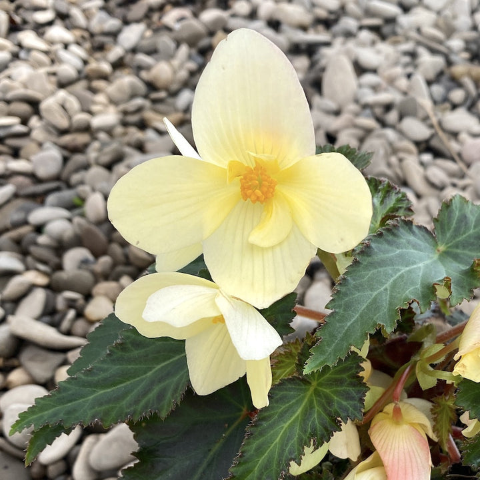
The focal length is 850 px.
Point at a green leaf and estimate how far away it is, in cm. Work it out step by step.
Pixel: (117, 385)
Edges: (13, 427), (185, 359)
Apparent span = sqrt((185 - 13)^2 + (427 - 359)^2) = 185 px
Actual span: about 6.9 cm
Distance = focal length * actual span / apparent span = 850 * 6.9 / 185 = 31.7 cm
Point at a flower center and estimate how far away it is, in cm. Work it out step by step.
Pixel: (257, 184)
Edges: (255, 160), (261, 202)
Apparent span = sqrt((261 - 255)^2 + (202 - 160)^2) = 42 px
Actual span: about 1.4 cm
Distance = focal length * actual span / apparent span = 850 * 1.4 / 42 = 28.3 cm
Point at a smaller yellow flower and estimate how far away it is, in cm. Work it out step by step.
Pixel: (204, 330)
Edges: (131, 283), (271, 373)
Apparent span = sqrt((271 - 131)^2 + (373 - 283)^2) = 166 px
Actual span: about 5.2 cm
Distance = focal length * actual span / apparent span = 850 * 5.2 / 166 = 26.6 cm
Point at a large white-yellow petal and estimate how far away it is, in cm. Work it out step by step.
Pixel: (251, 104)
Edges: (228, 35), (281, 167)
Apparent span = sqrt((281 - 228)^2 + (167 - 35)^2) = 142 px
Actual span: about 4.4 cm
Distance = focal length * actual span / apparent span = 850 * 4.4 / 142 = 26.3 cm
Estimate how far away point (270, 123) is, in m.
0.266
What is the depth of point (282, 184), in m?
0.278
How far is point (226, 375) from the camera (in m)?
0.289
